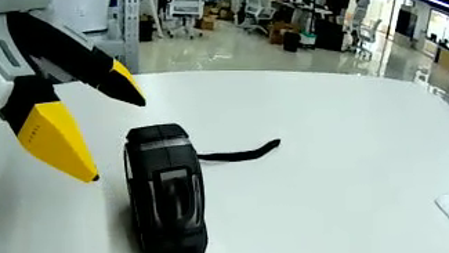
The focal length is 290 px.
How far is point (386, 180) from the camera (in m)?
0.303
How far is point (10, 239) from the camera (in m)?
0.208
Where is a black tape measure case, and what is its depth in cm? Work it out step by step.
Position in the image: (162, 165)
Edge pixels: (132, 208), (203, 198)
Span in the image = √((203 − 132)² + (208 − 198)²) = 72 px
True span ≈ 4.6 cm
Distance from the camera = focal length × true span ÷ span in the image = 290 × 4.6 ÷ 72 = 18.5 cm
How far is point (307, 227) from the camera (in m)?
0.241
